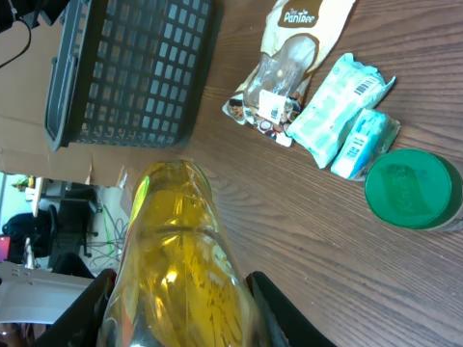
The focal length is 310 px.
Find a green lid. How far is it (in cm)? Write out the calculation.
Location: (413, 179)
Opposite edges: (409, 227), (419, 150)
Apparent size = sqrt((419 - 409)^2 + (227 - 150)^2) = 78 px
True size ≈ 6.1 cm
Depth = focal length * true size / apparent size = 310 * 6.1 / 78 = 24.2 cm
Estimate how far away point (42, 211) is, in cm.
307.2
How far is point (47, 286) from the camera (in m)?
0.40
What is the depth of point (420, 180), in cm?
24.4
